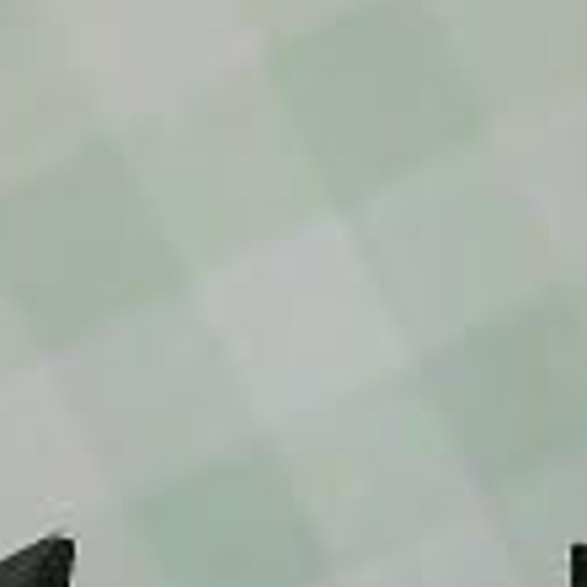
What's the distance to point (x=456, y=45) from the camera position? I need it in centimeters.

From where the picture was taken, point (x=456, y=45) is about 29.1 centimeters away.

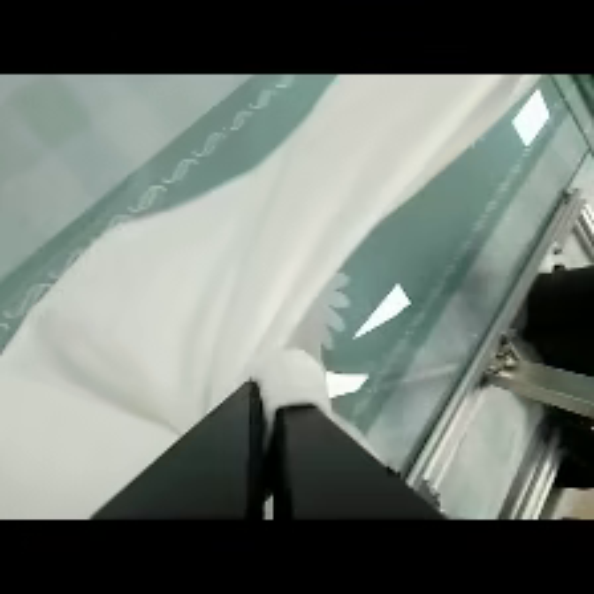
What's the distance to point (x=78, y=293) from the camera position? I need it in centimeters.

From where the picture was taken, point (x=78, y=293) is about 37.6 centimeters away.

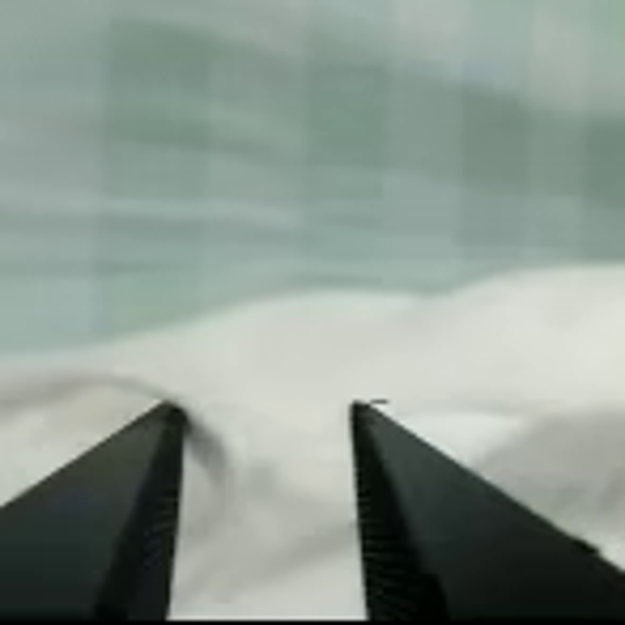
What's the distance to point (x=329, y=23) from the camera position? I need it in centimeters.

From where the picture was taken, point (x=329, y=23) is about 35.6 centimeters away.

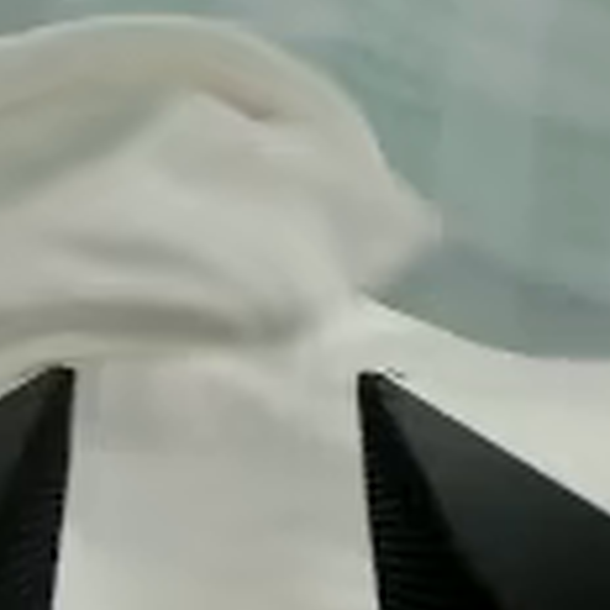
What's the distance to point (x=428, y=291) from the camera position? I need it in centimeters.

From where the picture was taken, point (x=428, y=291) is about 35.0 centimeters away.

